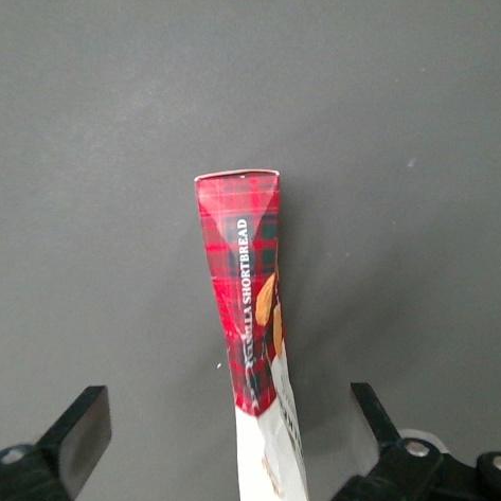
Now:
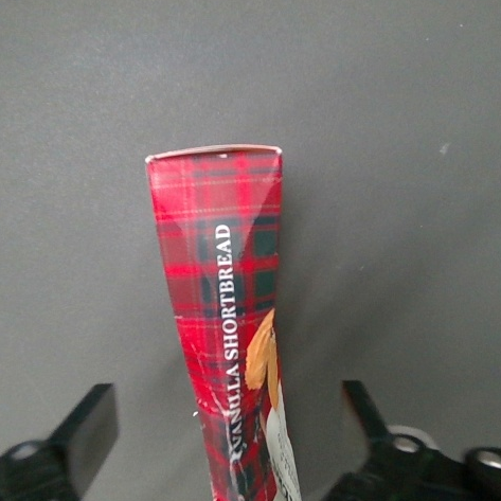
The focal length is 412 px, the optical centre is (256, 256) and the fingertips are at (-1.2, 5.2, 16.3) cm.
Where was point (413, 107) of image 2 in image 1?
[387, 131]
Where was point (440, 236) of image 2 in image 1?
[409, 230]
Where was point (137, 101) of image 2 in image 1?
[178, 129]
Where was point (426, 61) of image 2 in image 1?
[396, 97]
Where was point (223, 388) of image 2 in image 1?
[241, 320]
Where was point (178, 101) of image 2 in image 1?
[208, 129]
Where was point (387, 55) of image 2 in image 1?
[365, 93]
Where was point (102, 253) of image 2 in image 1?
[151, 242]
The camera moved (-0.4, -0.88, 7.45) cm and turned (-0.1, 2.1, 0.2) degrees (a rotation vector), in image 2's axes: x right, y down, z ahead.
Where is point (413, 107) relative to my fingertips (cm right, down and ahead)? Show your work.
Same point in image 1: (387, 131)
Lens distortion: small
With the camera's turn undone = (387, 131) rotated by (0.1, -2.1, -0.2) degrees = (370, 131)
Parallax in x = 370 − 413 = -43 px
Pixels from centre = 370 − 256 = 114 px
Depth = (focal length × move right − pixels from centre × move ahead) ÷ parallax = (412 × (-0.4) − 114 × 7.45) ÷ (-43) = (-164.8 − 849.3) ÷ (-43) = -1014.1 ÷ (-43) = 23.6 cm
Right of the camera = (x − centre x) × depth ÷ focal length = (413 − 256) × 23.6 ÷ 412 = 9.0 cm
Down from the camera = (y − centre y) × depth ÷ focal length = (107 − 256) × 23.6 ÷ 412 = -8.5 cm
Offset = (right, down, depth) − fingertips = (9.0, -8.5, 23.6) − (-1.2, 5.2, 16.3) = (10.2, -13.7, 7.3) cm
Between the fingers? no
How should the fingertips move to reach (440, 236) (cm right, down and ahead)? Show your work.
Same point in image 1: (409, 230)
Lens distortion: small
With the camera's turn undone = (409, 230) rotated by (0.1, -2.1, -0.2) degrees = (392, 229)
Parallax in x = 392 − 440 = -48 px
Pixels from centre = 392 − 256 = 136 px
Depth = (focal length × move right − pixels from centre × move ahead) ÷ parallax = (412 × (-0.4) − 136 × 7.45) ÷ (-48) = (-164.8 − 1013.2) ÷ (-48) = -1178 ÷ (-48) = 24.5 cm
Right of the camera = (x − centre x) × depth ÷ focal length = (440 − 256) × 24.5 ÷ 412 = 10.9 cm
Down from the camera = (y − centre y) × depth ÷ focal length = (236 − 256) × 24.5 ÷ 412 = -1.2 cm
Offset = (right, down, depth) − fingertips = (10.9, -1.2, 24.5) − (-1.2, 5.2, 16.3) = (12.1, -6.4, 8.2) cm
Between the fingers? no
